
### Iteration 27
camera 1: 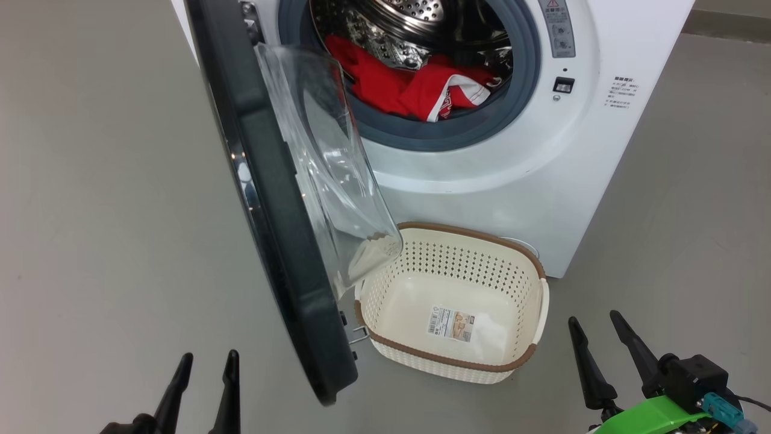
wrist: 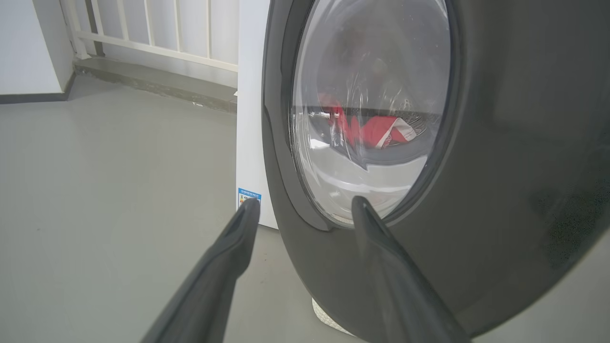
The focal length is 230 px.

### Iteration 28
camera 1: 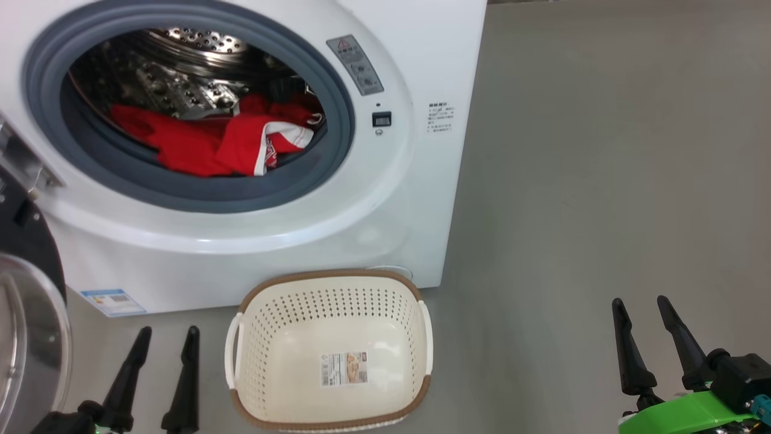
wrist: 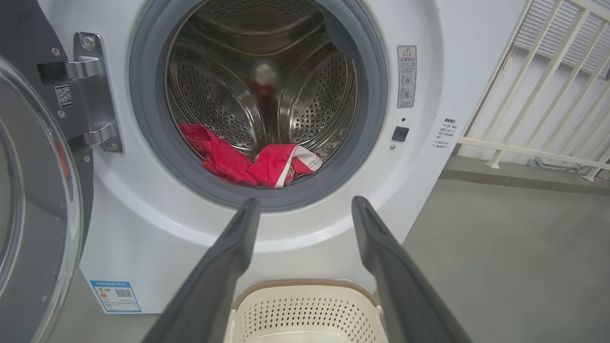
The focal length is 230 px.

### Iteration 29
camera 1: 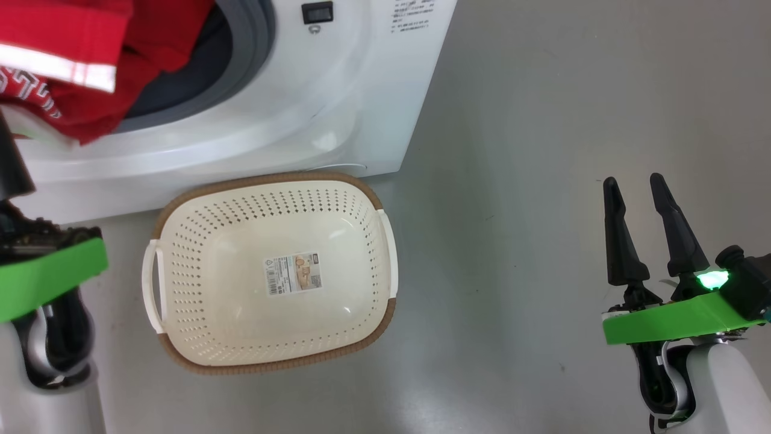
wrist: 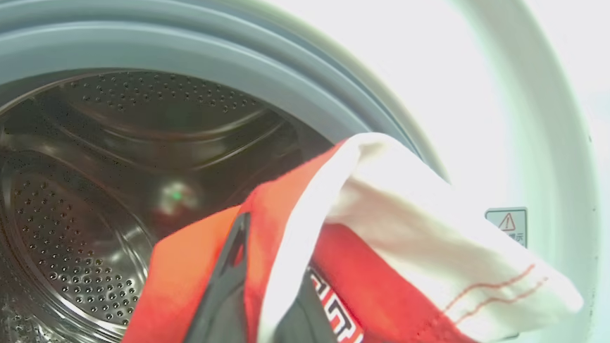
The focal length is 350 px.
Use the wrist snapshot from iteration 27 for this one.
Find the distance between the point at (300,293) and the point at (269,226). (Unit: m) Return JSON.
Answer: {"result_m": 0.198}
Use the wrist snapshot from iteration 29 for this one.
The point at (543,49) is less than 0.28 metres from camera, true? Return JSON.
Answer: {"result": true}
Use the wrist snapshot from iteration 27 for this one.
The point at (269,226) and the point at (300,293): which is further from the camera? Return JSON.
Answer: {"result": "point at (269,226)"}
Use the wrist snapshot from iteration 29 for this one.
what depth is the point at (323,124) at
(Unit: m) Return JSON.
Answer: {"result_m": 0.167}
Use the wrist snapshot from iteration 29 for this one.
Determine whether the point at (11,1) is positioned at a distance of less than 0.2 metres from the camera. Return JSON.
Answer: {"result": true}
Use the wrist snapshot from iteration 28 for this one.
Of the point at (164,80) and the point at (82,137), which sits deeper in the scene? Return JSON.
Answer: {"result": "point at (164,80)"}
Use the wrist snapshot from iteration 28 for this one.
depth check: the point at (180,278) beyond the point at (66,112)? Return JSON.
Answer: {"result": true}
